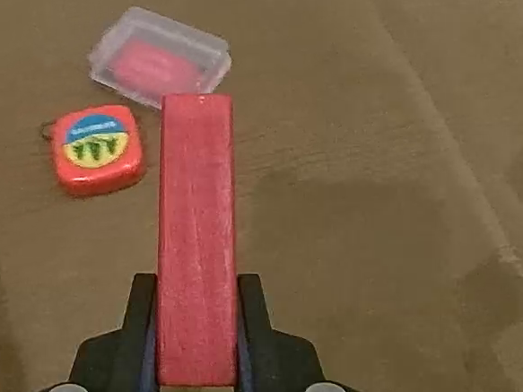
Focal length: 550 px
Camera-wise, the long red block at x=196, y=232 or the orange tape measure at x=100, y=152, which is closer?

The long red block.

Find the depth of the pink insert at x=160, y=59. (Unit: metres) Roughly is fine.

Approximately 0.32 metres.

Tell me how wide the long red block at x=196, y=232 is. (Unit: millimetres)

Approximately 15 millimetres.

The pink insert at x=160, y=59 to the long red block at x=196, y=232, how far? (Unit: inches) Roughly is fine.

Approximately 9 inches.

